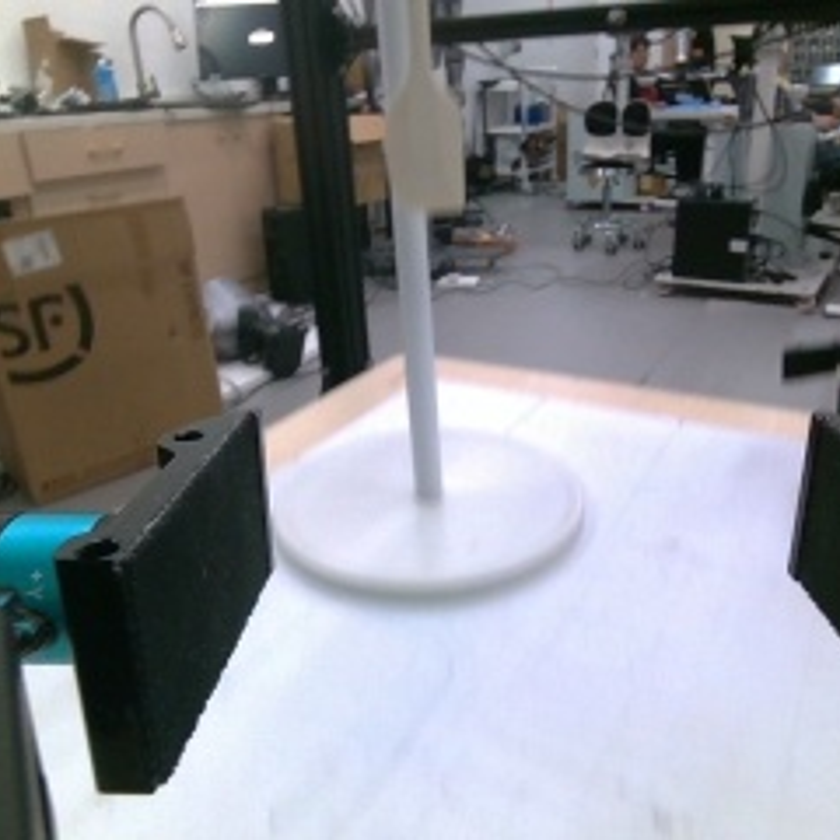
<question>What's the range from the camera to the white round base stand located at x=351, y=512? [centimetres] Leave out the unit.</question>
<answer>50.2</answer>
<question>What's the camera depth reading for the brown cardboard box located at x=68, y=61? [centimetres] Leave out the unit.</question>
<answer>299.1</answer>
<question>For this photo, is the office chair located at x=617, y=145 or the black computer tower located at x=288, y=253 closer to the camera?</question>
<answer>black computer tower</answer>
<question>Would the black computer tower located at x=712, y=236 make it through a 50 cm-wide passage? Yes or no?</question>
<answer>Yes</answer>
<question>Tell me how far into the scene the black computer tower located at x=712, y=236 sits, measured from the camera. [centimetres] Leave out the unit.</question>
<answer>319.3</answer>
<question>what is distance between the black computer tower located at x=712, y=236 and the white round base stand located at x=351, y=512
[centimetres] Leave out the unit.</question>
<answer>303.8</answer>
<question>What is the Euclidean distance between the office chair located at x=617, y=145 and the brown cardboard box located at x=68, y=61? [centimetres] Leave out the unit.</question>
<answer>279.2</answer>
